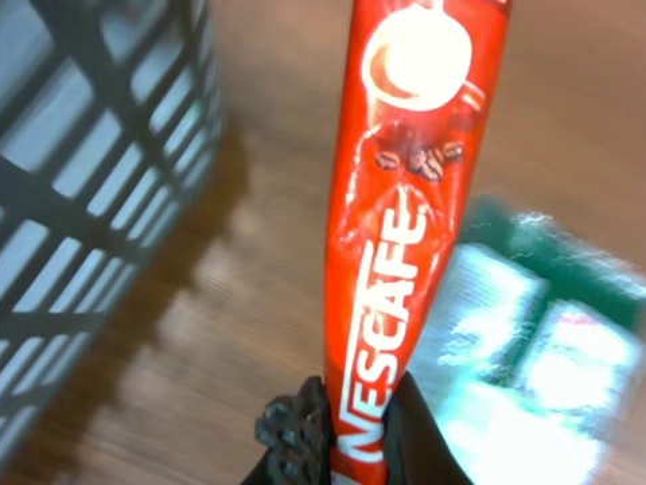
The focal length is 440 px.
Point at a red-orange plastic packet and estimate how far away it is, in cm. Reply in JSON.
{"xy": [447, 88], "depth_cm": 6.8}
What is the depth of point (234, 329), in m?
0.256
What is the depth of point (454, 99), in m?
0.068
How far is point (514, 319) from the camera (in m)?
0.264
